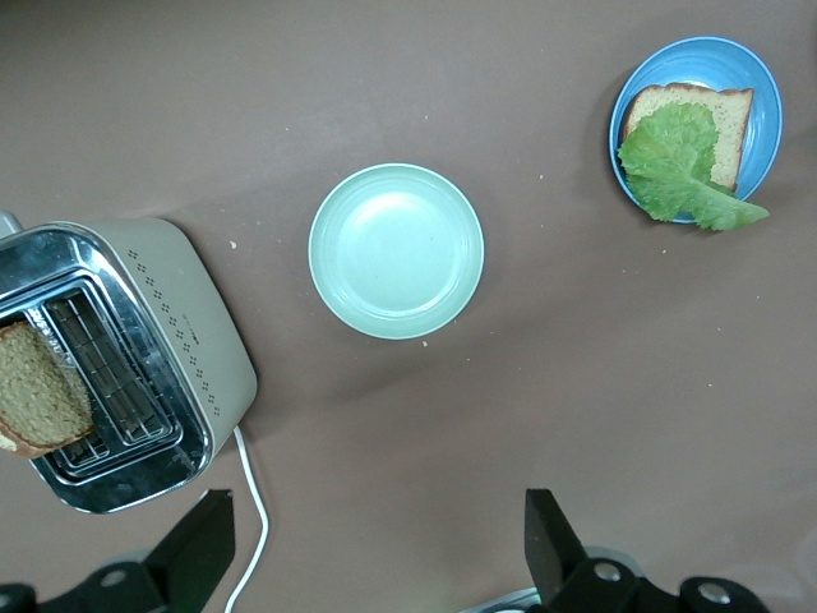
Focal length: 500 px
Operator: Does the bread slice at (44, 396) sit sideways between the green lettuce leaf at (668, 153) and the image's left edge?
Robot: yes
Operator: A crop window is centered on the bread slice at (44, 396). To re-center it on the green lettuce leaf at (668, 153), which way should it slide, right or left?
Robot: right
